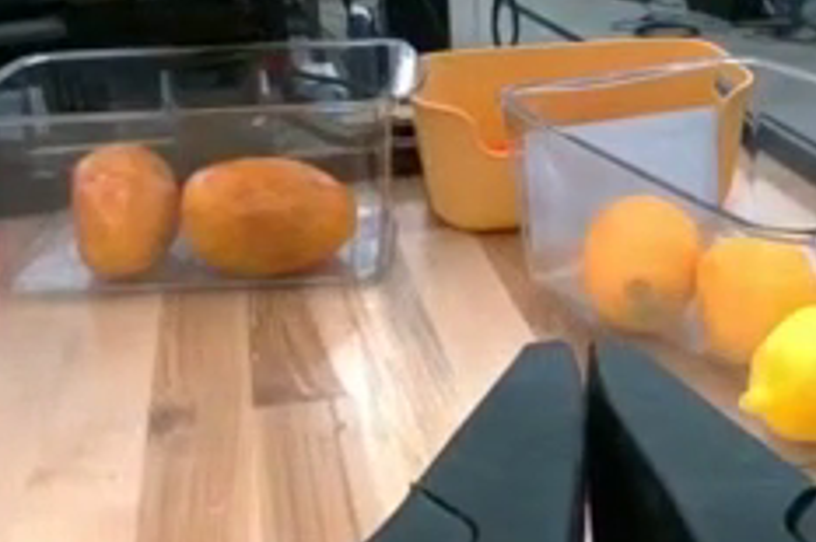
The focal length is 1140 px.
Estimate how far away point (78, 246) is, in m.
0.598
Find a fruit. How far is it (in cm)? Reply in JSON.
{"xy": [120, 180], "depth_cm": 58.5}
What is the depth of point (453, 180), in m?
0.657
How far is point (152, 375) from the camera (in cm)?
51.0
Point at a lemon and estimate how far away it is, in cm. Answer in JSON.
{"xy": [814, 400], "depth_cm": 41.6}
